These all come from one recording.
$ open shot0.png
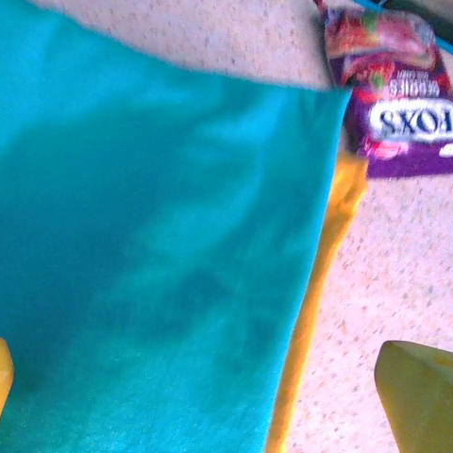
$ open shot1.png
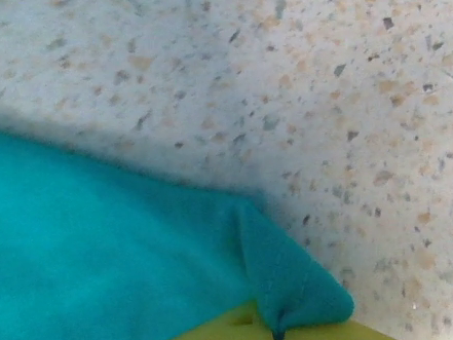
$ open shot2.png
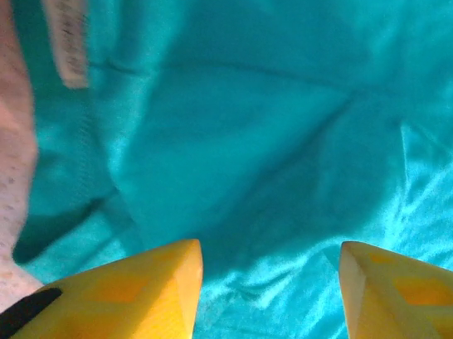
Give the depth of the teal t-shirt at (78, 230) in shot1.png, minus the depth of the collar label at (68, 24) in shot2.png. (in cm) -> -2.0 centimeters.
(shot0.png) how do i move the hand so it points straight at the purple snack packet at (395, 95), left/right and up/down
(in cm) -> Right by 16.2 centimeters and up by 3.4 centimeters.
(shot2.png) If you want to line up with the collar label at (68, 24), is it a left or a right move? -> Left.
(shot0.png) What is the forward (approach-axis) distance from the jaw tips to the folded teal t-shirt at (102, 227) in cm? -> 4.7 centimeters.
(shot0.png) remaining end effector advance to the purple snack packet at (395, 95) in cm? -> 24.5 centimeters.
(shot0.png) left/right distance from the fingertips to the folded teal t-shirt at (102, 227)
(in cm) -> Left by 3.2 centimeters.
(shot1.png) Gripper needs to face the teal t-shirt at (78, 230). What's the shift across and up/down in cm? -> Left by 5.3 centimeters and up by 1.2 centimeters.
